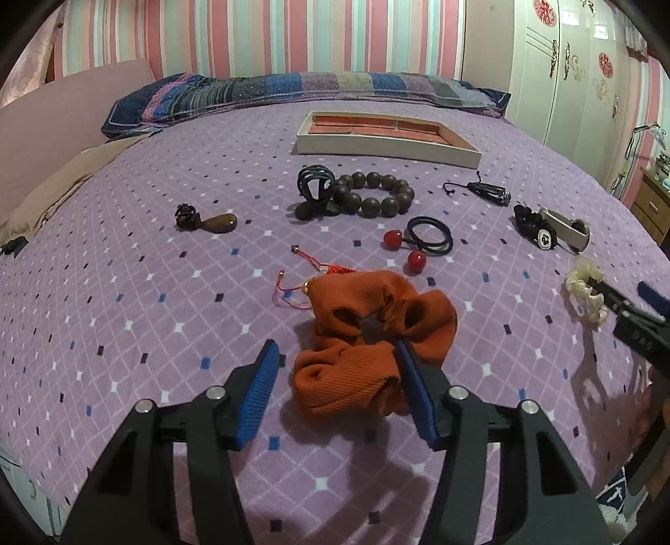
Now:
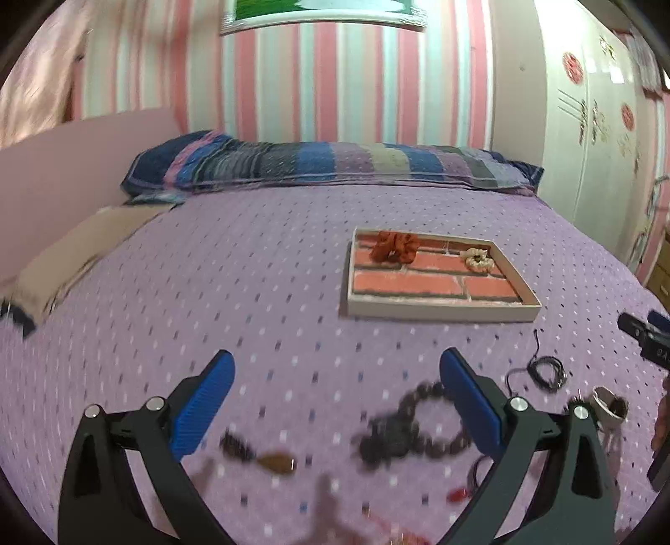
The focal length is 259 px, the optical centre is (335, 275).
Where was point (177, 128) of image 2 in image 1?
[152, 76]
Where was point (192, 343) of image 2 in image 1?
[166, 185]
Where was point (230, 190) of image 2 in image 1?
[204, 115]
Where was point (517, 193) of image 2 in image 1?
[483, 113]
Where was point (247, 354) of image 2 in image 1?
[210, 179]
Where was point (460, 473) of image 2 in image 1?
[395, 229]
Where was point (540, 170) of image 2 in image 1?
[507, 95]
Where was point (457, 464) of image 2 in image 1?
[390, 222]
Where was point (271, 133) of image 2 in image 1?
[243, 70]
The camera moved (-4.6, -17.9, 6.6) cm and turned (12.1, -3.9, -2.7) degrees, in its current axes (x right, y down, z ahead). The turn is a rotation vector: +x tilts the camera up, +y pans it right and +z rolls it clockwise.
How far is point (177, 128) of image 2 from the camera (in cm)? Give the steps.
In image 1: (152, 76)
Lens distortion: too large to triangulate
Estimated depth ≈ 137.7 cm
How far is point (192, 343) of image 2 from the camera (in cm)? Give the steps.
In image 1: (166, 185)
Lens distortion: too large to triangulate
Estimated depth ≈ 31.4 cm
